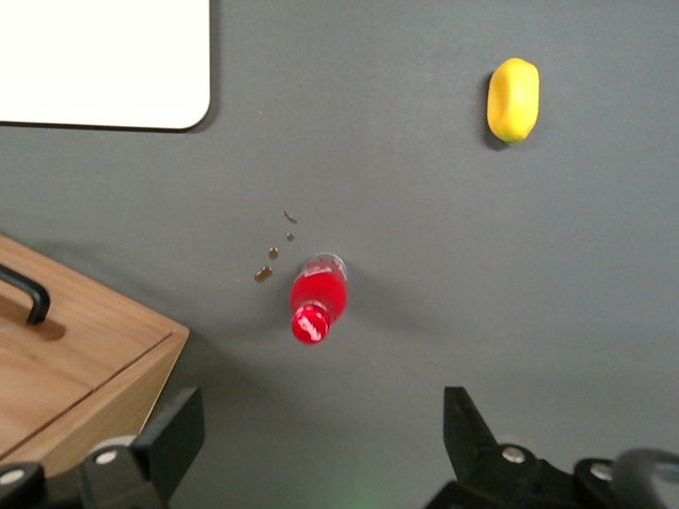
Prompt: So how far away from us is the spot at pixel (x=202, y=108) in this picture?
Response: The camera is 442 mm from the spot at pixel (x=202, y=108).

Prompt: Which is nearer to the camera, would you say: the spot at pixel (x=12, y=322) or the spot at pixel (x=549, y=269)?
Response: It looks like the spot at pixel (x=12, y=322) is nearer.

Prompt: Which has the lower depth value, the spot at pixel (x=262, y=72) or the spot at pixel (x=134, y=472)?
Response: I'd say the spot at pixel (x=134, y=472).

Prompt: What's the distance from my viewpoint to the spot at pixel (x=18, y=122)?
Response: Approximately 446 mm.

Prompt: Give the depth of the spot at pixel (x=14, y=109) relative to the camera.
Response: Maybe 442 mm.

